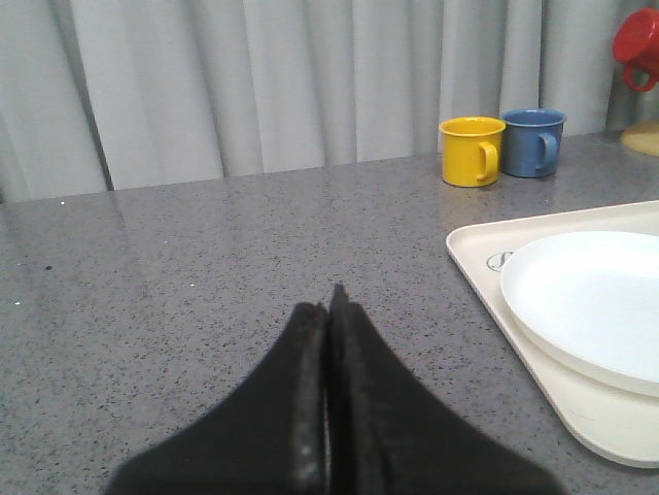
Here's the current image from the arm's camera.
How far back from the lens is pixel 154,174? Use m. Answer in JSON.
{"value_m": 0.703}
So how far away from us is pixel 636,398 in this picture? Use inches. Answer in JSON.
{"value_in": 12.0}
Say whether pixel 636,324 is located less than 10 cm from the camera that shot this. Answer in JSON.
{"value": false}
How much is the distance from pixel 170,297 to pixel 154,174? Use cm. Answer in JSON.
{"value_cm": 30.4}
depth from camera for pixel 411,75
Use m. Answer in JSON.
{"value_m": 0.700}
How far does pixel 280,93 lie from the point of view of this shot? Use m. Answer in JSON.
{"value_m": 0.678}
